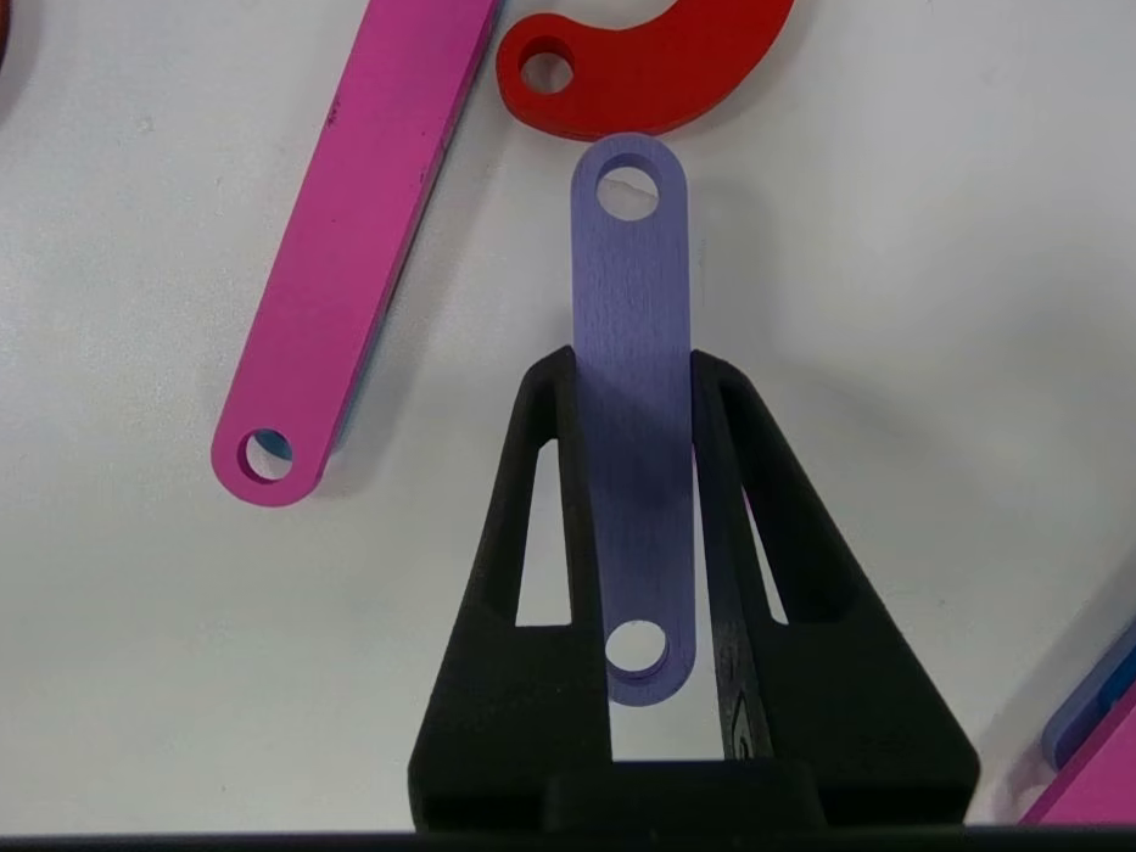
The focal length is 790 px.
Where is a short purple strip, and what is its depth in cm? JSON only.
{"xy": [628, 268], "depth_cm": 12.0}
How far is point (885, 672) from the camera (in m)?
0.07
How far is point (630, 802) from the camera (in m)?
0.06
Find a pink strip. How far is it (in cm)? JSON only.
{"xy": [352, 242], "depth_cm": 13.7}
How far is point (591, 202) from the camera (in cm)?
11.9
